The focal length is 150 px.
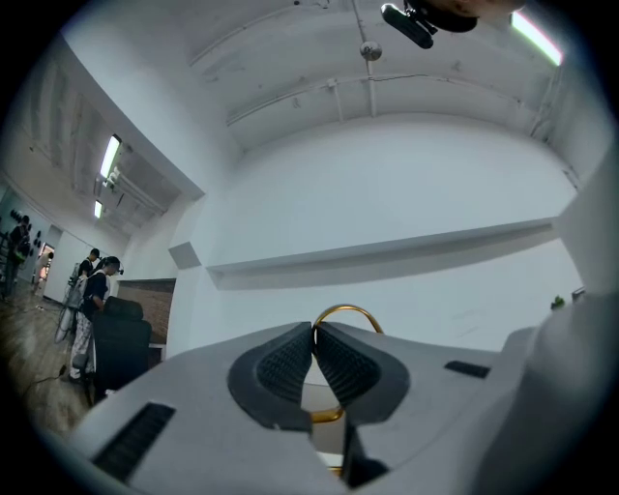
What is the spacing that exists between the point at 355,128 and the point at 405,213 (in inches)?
45.96

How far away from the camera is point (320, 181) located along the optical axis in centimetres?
97.8

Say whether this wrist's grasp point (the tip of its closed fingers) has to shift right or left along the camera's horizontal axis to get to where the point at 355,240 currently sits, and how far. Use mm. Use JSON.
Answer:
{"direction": "right", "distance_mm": 210}

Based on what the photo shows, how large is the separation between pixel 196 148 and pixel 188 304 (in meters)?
1.374

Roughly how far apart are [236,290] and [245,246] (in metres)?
0.357

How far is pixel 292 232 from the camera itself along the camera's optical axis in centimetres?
85.3

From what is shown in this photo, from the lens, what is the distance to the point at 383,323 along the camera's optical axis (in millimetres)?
641

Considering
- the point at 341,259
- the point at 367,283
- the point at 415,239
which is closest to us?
the point at 415,239

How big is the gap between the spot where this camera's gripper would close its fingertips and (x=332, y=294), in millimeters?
716

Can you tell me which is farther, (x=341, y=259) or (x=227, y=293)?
(x=227, y=293)

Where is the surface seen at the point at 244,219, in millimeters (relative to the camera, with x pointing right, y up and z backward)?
(-519, 211, -1052)

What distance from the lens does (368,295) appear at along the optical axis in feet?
2.376

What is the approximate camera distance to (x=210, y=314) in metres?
0.919

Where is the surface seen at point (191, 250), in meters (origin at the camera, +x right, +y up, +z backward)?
(-0.904, -0.028, -0.921)

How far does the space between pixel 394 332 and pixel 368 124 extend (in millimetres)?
1815

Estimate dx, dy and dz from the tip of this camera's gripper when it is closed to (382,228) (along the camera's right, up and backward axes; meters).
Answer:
(0.350, 0.148, -0.581)

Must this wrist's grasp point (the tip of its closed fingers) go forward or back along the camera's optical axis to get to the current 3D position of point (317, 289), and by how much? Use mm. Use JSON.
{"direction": "forward", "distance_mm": 712}

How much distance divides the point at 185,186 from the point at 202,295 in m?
0.982

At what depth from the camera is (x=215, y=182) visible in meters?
1.244

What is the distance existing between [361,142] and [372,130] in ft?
0.924

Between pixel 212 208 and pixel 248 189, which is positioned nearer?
pixel 212 208

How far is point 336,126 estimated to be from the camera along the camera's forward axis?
1.333m

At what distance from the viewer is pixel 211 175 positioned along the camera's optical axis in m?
1.194

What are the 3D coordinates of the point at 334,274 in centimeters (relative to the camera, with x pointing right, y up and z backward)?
(13.1, -15.7, -83.2)

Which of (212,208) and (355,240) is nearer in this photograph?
(355,240)

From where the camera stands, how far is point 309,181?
39.98 inches

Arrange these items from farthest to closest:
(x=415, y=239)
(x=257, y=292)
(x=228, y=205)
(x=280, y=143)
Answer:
(x=280, y=143) > (x=228, y=205) > (x=257, y=292) > (x=415, y=239)
